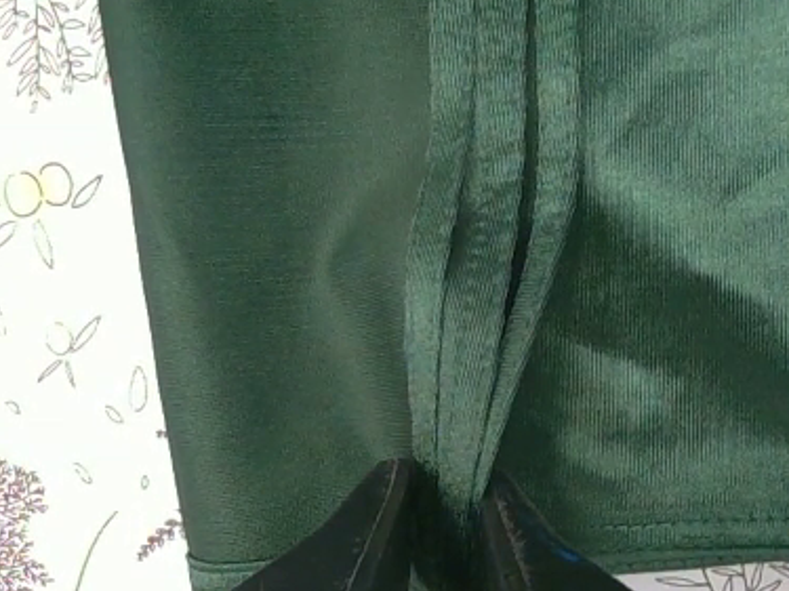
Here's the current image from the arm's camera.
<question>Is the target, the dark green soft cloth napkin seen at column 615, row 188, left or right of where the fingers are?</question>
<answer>Right.</answer>
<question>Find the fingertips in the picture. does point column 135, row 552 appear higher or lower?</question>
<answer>Lower.</answer>
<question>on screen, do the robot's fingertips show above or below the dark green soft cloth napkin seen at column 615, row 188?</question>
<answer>Below.</answer>
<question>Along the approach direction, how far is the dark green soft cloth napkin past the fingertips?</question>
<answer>~40 mm.</answer>
